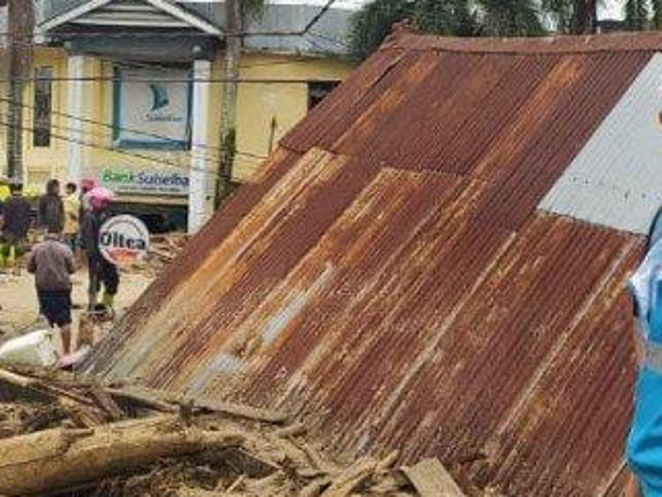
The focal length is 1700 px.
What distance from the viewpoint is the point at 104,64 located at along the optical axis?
4391 cm

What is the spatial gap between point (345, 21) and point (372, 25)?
4.05 meters

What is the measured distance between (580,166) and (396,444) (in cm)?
218

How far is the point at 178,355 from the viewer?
1232 centimetres

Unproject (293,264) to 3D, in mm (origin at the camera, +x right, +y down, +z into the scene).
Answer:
(-266, 119, 12214)

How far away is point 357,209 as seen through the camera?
482 inches

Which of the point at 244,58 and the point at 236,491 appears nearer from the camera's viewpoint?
the point at 236,491

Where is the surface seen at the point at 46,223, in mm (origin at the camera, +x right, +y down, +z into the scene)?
(-4894, -424, 29363)

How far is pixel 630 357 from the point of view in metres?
8.54

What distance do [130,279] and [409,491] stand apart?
2263cm

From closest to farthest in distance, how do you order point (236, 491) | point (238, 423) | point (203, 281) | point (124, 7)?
point (236, 491) → point (238, 423) → point (203, 281) → point (124, 7)

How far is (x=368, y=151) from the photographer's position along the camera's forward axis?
13030 mm

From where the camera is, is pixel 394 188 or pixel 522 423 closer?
pixel 522 423

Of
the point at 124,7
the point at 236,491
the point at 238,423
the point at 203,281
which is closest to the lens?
the point at 236,491

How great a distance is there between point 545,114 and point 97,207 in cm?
1406

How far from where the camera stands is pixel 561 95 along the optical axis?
11397 mm

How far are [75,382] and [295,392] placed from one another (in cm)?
222

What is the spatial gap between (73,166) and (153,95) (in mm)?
2759

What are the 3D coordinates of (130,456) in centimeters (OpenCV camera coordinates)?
(-110, 115, 940)

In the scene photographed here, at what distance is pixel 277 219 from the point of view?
1329 centimetres

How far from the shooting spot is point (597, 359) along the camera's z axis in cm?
879

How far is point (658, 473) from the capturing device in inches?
140

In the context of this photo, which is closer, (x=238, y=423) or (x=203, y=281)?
(x=238, y=423)
